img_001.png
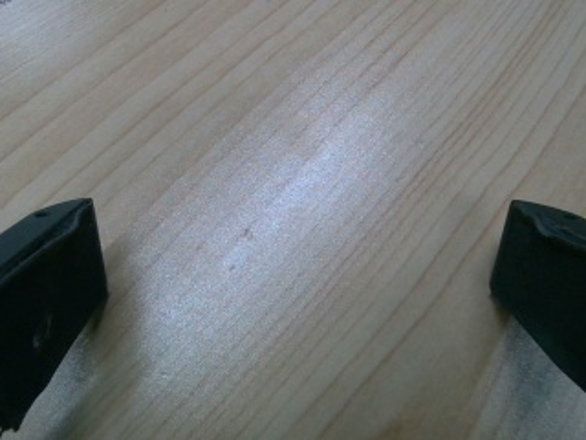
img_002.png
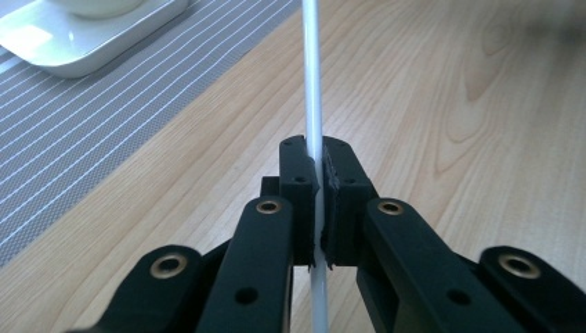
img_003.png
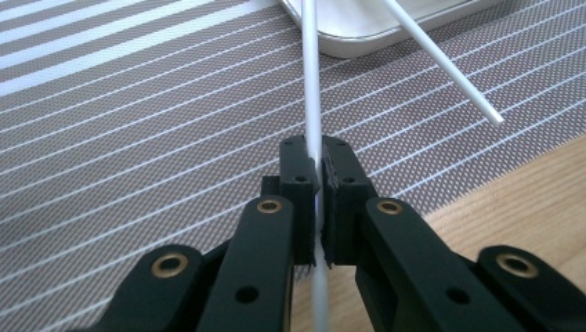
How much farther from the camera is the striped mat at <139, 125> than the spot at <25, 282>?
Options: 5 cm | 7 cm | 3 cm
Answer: 3 cm
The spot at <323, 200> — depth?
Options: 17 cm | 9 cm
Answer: 9 cm
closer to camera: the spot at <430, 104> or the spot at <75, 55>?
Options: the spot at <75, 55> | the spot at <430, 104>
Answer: the spot at <430, 104>
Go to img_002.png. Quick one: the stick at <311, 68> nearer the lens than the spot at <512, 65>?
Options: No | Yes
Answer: Yes
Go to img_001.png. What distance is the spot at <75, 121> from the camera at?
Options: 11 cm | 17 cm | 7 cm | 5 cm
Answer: 11 cm
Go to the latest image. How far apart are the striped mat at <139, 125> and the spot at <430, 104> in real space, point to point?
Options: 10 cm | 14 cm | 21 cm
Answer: 14 cm
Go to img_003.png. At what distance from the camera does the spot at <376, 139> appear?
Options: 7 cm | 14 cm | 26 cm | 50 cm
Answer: 14 cm
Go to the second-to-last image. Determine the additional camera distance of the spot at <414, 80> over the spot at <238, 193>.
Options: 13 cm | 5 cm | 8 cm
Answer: 5 cm
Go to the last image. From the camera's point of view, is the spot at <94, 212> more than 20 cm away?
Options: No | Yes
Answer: No
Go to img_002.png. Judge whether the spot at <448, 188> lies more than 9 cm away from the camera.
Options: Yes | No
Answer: Yes
